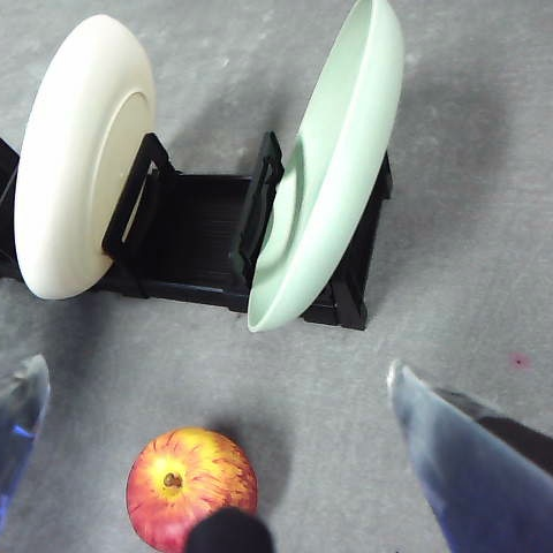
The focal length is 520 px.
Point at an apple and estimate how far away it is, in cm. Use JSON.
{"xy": [190, 485], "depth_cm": 28.1}
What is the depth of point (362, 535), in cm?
29.9
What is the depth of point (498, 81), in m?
0.395
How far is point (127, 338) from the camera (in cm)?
41.6
